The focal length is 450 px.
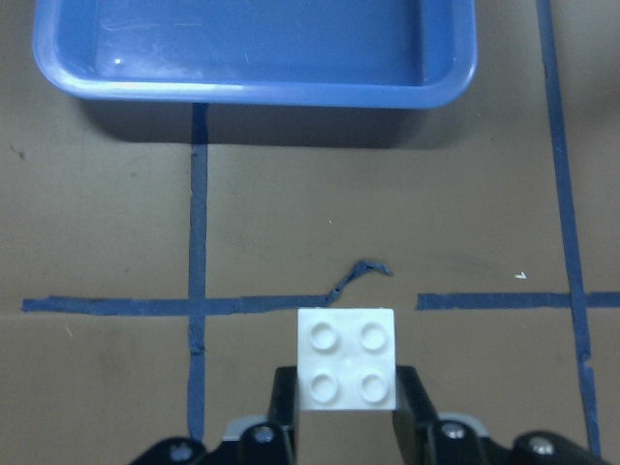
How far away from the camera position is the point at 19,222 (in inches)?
10.70

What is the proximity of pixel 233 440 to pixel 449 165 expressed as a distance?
0.760 feet

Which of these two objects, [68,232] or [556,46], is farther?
[556,46]

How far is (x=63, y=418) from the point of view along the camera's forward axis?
0.841 ft

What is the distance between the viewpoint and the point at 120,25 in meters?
0.295

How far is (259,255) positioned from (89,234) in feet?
0.338

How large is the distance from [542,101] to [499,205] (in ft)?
0.266

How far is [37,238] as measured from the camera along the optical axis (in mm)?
271

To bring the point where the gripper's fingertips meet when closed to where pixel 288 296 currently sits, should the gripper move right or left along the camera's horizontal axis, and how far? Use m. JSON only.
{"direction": "left", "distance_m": 0.026}

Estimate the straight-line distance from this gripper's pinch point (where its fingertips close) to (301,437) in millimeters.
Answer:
121

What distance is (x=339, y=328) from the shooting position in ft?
0.485

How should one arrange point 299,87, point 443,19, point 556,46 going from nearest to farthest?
point 299,87 < point 443,19 < point 556,46

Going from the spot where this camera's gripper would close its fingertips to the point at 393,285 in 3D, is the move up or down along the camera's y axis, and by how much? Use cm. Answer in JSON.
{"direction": "up", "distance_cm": 2.5}

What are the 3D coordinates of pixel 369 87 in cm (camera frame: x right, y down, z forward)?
(3.4, -8.5, 26.4)

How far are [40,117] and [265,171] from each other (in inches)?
5.74

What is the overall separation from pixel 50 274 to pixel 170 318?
2.98 inches

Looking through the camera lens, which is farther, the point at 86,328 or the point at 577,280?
the point at 577,280

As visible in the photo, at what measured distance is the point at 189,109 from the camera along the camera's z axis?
0.289m

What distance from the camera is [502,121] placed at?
30.1cm

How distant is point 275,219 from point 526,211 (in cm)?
16.2

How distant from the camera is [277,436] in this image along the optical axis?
112 mm

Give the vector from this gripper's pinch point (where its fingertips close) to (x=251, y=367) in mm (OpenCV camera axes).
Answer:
(-48, 22, 107)

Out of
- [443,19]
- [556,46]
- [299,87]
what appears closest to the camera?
[299,87]

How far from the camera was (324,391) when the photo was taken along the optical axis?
0.143 metres

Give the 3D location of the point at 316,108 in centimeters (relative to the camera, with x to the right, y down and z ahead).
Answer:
(0.3, -8.1, 29.4)

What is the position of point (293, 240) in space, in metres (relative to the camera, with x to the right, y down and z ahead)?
(-0.012, 0.005, 0.280)

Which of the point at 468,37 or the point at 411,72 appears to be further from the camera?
the point at 411,72
